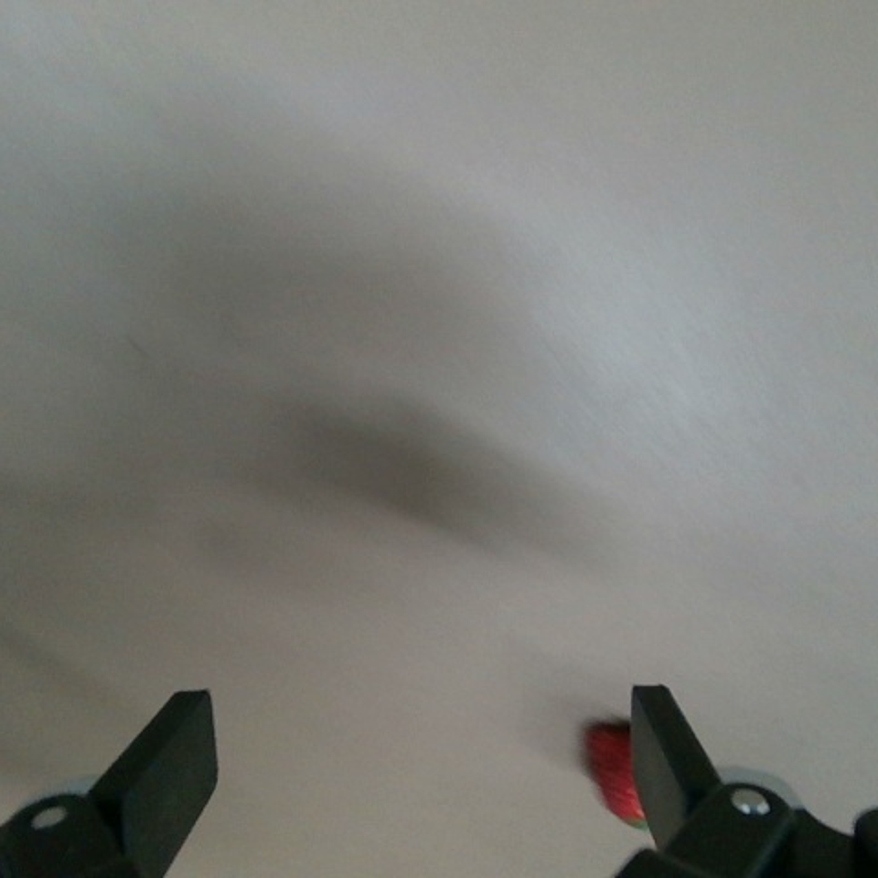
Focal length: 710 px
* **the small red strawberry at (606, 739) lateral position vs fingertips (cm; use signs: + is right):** +6.2
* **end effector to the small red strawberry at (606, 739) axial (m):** 0.094
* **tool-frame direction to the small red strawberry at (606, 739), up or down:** down
